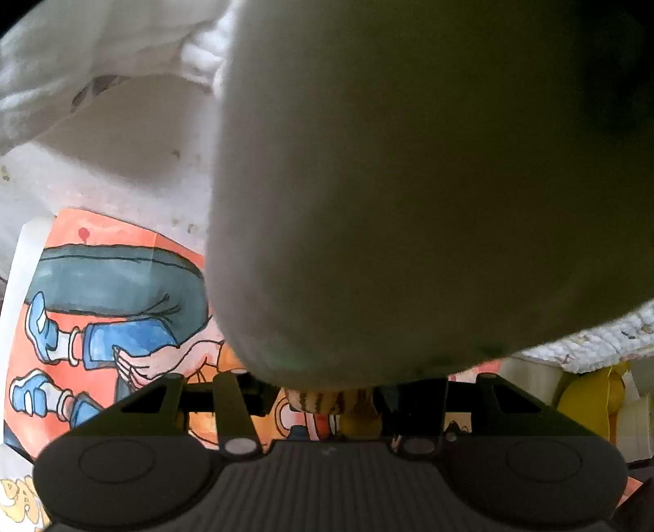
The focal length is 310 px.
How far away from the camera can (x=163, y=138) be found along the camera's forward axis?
0.094m

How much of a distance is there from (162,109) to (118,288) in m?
0.104

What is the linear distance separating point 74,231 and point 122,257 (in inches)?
1.51

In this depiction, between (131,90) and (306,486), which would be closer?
(306,486)

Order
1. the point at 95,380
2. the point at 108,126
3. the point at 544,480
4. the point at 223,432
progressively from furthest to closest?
the point at 95,380 > the point at 108,126 > the point at 223,432 > the point at 544,480

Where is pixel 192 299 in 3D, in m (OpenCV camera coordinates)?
(-0.076, 0.018, 0.160)

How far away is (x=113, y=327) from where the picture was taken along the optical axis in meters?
0.131

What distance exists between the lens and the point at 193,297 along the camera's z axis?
160 mm

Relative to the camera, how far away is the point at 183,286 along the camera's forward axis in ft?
0.520

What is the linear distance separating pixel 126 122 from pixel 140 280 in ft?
0.299

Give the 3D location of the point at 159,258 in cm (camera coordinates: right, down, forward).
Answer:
(-9.5, -0.6, 15.5)

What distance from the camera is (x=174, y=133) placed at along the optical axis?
9.2cm

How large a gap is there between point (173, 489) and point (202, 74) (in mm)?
95

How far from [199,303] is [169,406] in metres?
0.095

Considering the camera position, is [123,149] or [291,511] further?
[123,149]

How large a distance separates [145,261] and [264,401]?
107mm

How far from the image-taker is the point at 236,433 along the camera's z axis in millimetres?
62

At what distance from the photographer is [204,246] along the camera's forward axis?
16.3 cm

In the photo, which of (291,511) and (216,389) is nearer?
(291,511)

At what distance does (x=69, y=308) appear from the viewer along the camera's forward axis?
12.0 cm

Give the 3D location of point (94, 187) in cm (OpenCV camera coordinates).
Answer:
(-12.1, -4.3, 12.1)

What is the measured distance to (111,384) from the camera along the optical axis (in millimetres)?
120

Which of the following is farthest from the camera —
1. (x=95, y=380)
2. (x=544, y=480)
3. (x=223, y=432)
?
(x=95, y=380)
